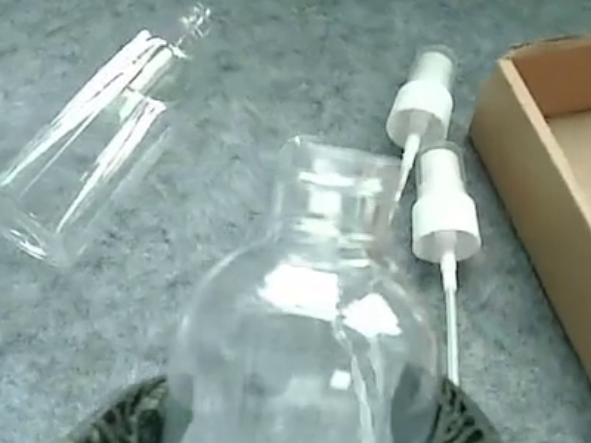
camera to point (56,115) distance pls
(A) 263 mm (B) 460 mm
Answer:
A
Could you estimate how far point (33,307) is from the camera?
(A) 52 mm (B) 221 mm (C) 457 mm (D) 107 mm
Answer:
B
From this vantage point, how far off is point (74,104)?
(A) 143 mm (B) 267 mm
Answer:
B
